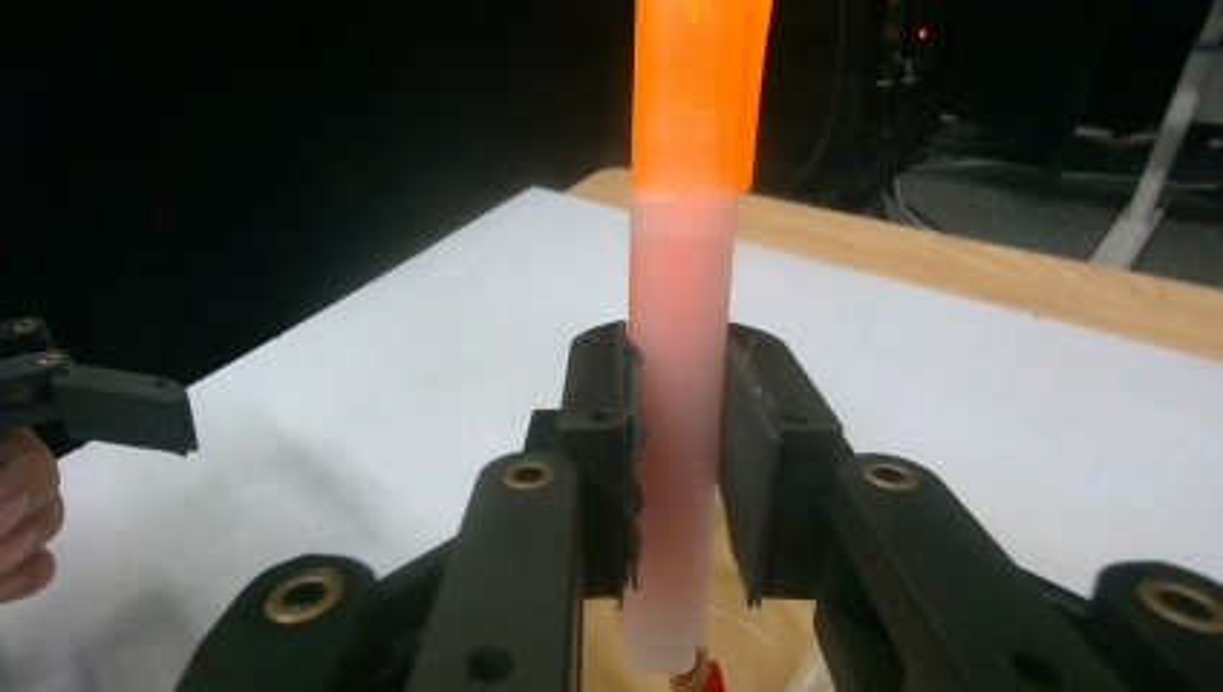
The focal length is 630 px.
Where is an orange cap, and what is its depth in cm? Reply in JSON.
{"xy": [702, 36], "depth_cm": 7.7}
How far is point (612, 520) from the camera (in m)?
0.078
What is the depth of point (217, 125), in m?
0.755
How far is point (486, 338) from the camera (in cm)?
39.3
